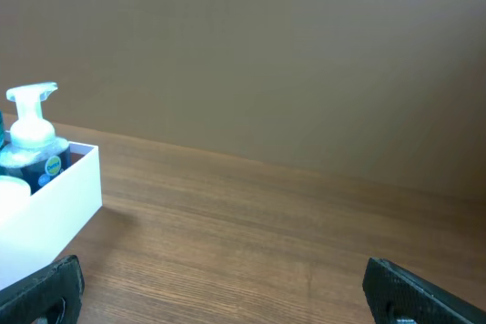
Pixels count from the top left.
Along the gripper's forward direction, how far do the fingertips have left to the bottle @ (35, 157) (mm)?
Answer: 215 mm.
Relative to my gripper, is the bottle @ (35, 157) on the left or the right?
Answer: left
